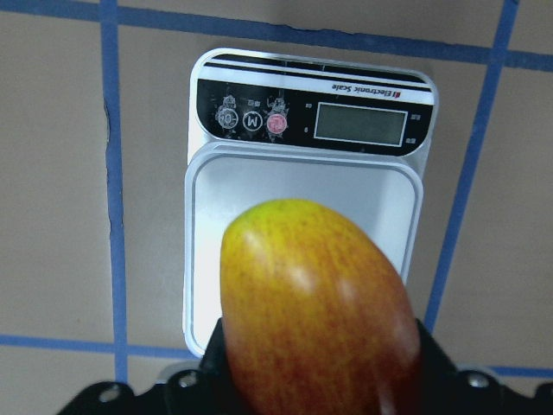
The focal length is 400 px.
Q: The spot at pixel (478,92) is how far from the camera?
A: It's about 10.5in away.
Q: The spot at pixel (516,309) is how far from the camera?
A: It's about 13.4in away.
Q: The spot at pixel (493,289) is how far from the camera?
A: It's about 13.0in away.
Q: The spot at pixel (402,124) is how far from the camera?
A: It's about 9.9in away.
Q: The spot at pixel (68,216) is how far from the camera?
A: It's about 11.1in away.
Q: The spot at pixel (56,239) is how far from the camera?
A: It's about 11.4in away.
